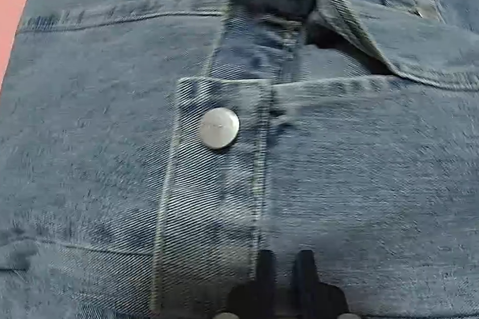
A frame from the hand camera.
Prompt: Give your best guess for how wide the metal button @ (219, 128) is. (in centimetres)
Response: 1.8 cm.

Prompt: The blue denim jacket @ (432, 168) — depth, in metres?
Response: 0.124 m.

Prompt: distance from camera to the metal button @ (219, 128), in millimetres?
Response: 129 mm.

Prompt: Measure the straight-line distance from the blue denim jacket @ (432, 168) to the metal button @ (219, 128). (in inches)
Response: 3.6 in.

